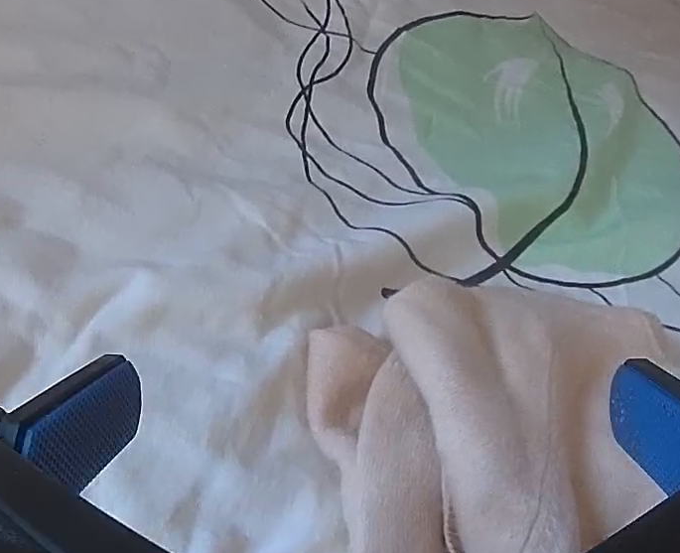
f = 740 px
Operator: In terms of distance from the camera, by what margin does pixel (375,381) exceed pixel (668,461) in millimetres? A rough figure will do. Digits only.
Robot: 149
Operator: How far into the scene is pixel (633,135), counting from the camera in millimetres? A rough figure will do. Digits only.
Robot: 461
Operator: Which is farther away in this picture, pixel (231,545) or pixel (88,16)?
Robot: pixel (88,16)
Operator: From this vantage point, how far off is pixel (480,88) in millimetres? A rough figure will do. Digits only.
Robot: 435
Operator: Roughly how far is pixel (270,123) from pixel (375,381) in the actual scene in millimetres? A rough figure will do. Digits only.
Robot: 137
